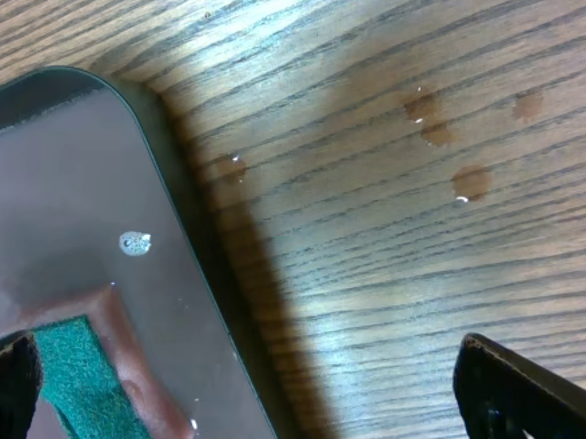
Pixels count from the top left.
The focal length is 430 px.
How far away from the fingertips is the green sponge at (82, 386), in cm?
=> 14.4 centimetres.
